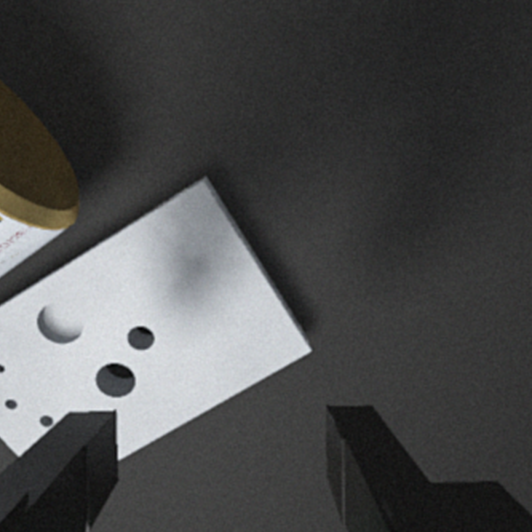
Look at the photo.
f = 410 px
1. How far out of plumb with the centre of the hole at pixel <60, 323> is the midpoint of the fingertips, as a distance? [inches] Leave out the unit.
3
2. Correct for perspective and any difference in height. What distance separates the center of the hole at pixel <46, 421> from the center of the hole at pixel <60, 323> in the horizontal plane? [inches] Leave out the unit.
2
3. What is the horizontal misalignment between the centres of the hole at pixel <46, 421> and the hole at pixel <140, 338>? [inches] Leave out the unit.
2
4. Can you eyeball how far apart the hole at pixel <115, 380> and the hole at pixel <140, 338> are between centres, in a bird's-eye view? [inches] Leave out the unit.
1
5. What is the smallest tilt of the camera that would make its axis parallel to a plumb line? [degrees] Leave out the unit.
18
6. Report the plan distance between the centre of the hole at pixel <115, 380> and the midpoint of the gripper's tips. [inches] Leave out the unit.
2
